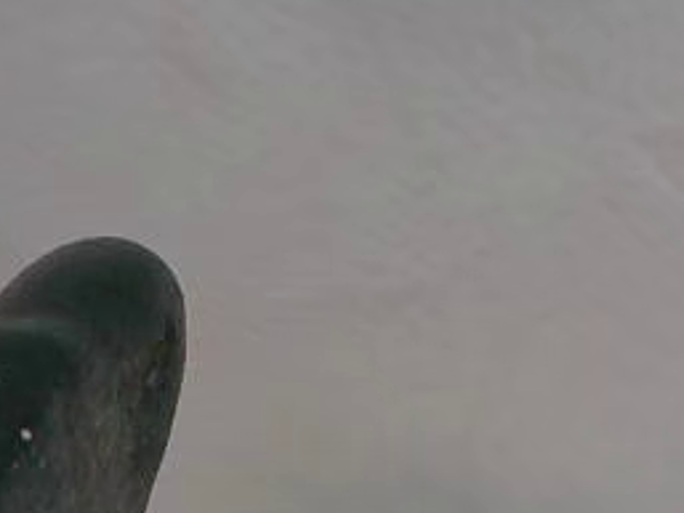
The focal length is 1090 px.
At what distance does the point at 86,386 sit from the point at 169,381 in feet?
0.082

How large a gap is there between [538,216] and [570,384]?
5.9 cm

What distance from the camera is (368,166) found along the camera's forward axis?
0.262 metres

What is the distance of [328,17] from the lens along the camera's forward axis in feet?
0.780

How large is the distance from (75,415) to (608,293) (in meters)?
0.218

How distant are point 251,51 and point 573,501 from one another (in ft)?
0.574

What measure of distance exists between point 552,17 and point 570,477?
0.506ft

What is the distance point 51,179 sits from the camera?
11.01 inches

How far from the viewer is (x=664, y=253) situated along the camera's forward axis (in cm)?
26.5

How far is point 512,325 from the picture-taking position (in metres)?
0.288

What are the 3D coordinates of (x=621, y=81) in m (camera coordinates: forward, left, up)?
(0.236, -0.063, 0.039)

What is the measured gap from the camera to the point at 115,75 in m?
0.256

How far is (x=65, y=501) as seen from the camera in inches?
2.96

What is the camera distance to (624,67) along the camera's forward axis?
234 millimetres

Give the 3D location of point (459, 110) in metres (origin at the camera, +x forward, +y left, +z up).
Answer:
(0.248, -0.027, 0.034)

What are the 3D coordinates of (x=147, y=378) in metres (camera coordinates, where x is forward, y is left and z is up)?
(0.096, 0.017, -0.011)

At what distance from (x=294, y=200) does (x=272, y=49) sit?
0.141 ft

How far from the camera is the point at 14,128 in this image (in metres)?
0.271
